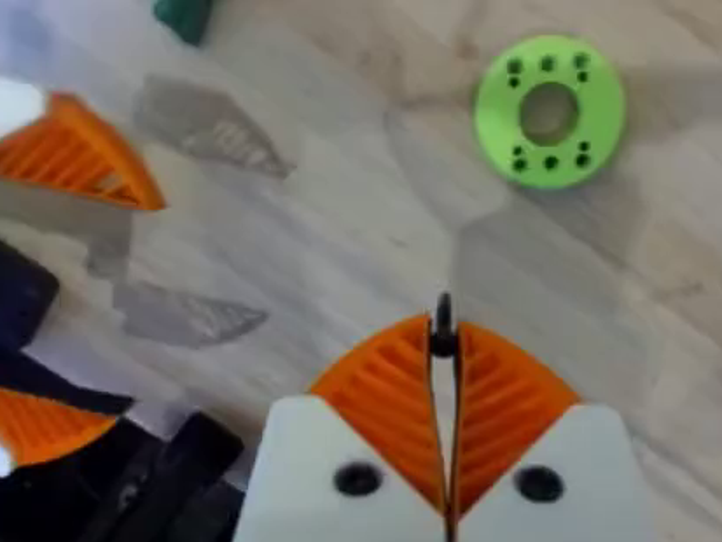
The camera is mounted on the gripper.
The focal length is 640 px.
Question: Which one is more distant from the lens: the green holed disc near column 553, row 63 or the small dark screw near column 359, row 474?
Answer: green holed disc

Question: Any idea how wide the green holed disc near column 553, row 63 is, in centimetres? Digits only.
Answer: 9.0

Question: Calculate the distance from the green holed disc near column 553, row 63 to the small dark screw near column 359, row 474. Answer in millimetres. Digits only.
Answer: 317

